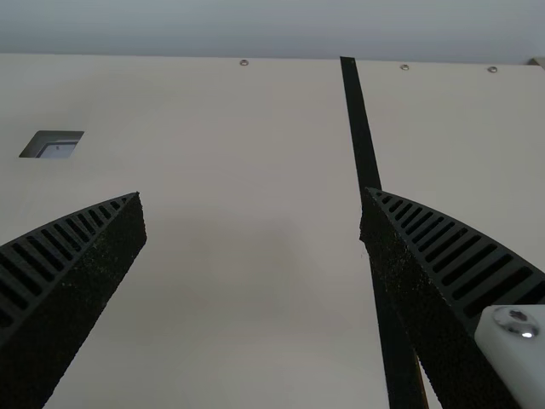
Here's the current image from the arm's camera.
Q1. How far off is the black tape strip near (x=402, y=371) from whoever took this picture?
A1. Approx. 25.1 centimeters

